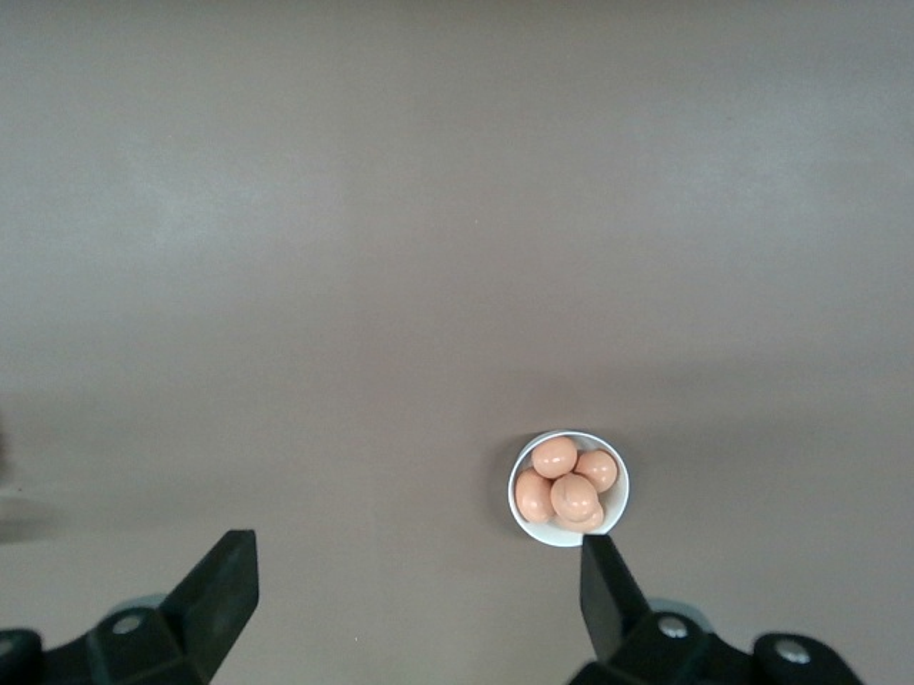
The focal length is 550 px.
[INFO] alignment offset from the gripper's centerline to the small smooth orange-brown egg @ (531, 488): 8.4 cm to the right, 12.2 cm down
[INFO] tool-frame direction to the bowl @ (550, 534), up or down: Down
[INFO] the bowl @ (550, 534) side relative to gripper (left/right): Right
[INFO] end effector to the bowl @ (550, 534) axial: 36.0 cm
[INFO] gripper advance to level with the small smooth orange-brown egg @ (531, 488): 35.9 cm
